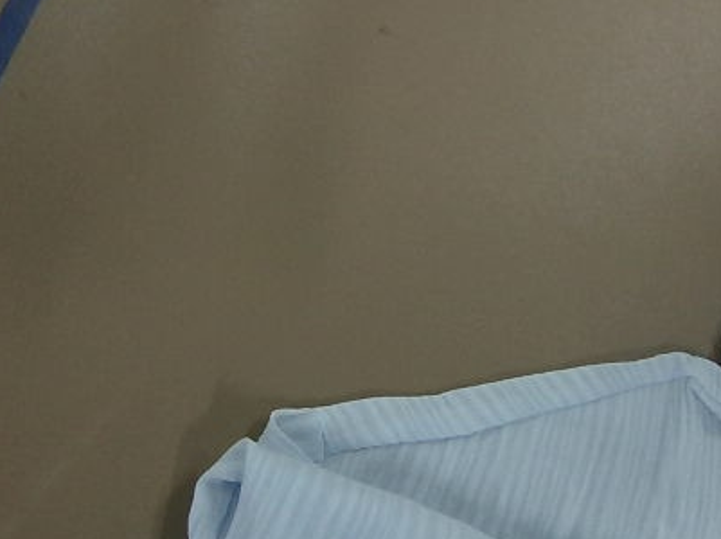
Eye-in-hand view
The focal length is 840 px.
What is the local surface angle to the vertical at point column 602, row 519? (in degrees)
89
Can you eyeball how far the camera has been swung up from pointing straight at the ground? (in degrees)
16
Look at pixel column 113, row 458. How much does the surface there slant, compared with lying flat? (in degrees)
0
